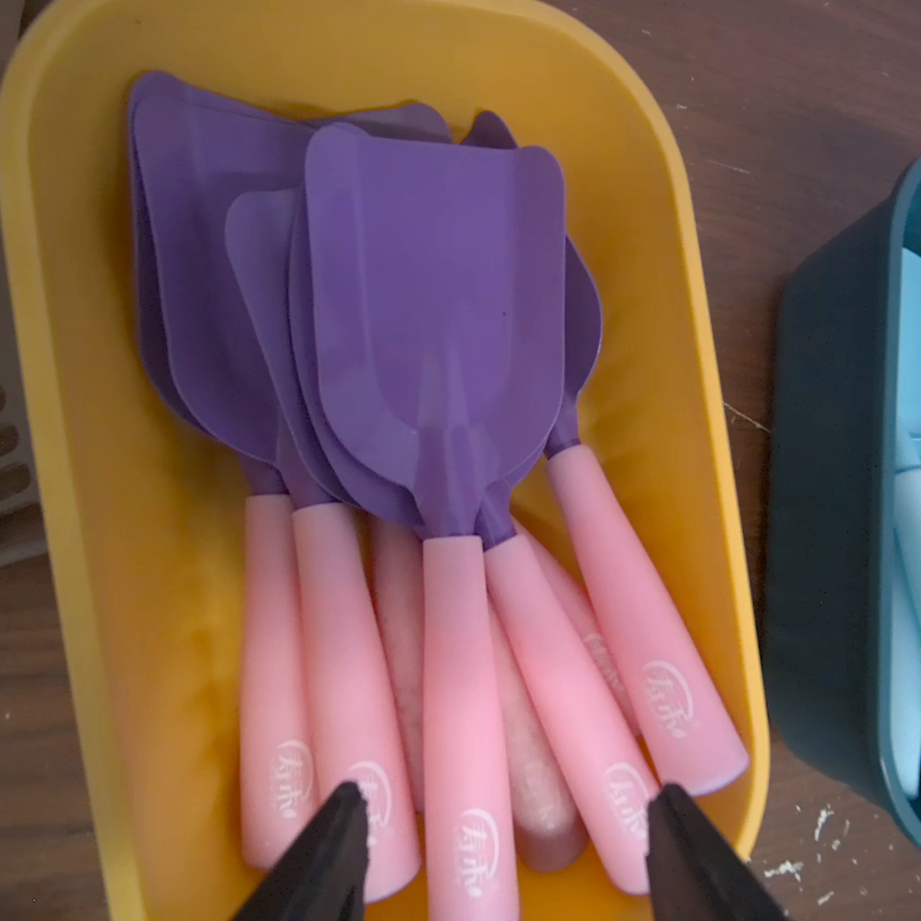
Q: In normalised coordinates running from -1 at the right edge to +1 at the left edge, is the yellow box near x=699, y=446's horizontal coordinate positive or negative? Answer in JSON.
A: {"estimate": "negative"}
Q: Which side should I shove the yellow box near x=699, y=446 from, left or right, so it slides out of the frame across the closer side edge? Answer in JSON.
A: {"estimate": "left"}
